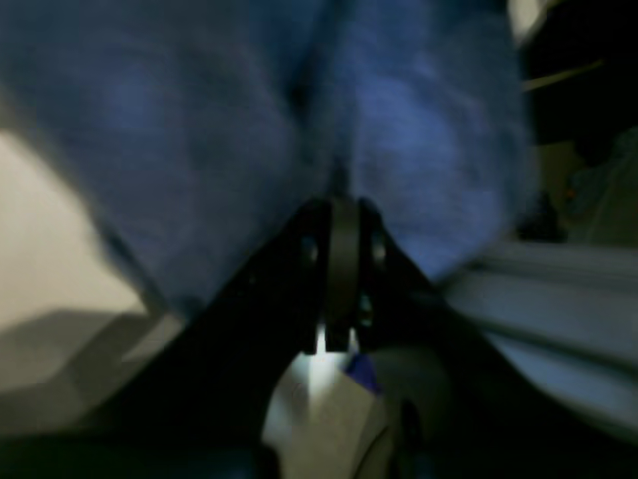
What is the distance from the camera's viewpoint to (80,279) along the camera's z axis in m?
0.09

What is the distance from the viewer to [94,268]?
0.09 m

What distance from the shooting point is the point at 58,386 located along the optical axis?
0.293 ft

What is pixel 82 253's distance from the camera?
9.0cm

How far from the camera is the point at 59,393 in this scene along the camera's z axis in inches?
3.52

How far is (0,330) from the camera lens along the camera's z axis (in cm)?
8.4

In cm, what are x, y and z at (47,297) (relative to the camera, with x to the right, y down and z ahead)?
(-6.3, 1.4, 8.7)

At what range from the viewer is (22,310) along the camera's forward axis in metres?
0.09

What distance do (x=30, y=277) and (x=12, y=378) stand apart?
0.02 meters

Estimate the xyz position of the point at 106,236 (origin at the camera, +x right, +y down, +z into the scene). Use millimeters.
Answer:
(-52, -1, 92)

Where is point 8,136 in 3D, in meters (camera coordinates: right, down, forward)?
(-0.067, -0.022, 0.082)

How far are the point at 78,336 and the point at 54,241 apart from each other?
0.077 ft

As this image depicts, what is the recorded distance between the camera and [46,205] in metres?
0.09

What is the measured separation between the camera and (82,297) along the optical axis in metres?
0.09

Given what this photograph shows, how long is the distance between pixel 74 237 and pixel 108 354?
3.0cm
